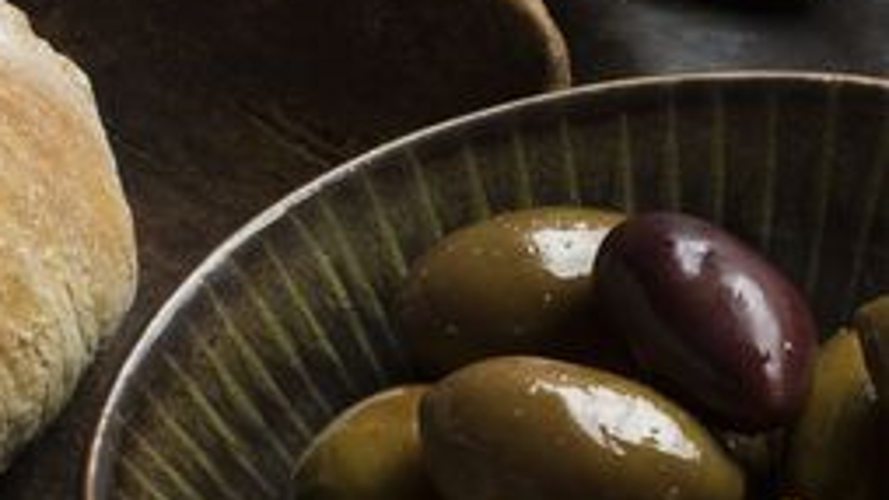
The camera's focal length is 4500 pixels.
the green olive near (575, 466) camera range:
43.3 cm
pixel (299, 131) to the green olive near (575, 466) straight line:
11.9 cm
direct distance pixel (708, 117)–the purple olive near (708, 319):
6.1 cm
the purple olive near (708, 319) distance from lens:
44.0 cm
